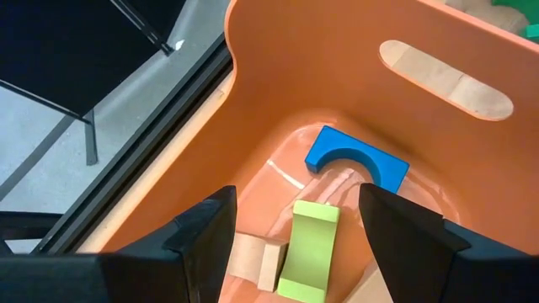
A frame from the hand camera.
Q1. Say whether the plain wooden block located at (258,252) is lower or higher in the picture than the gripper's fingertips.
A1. lower

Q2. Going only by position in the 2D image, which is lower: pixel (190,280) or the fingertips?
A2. pixel (190,280)

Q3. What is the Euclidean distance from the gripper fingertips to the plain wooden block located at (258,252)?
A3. approx. 3.4 in

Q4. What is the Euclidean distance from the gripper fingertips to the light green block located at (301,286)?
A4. approx. 3.2 in

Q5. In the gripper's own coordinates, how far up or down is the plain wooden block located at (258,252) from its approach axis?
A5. down 2.6 in

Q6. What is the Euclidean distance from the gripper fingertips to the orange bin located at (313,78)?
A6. approx. 3.7 in

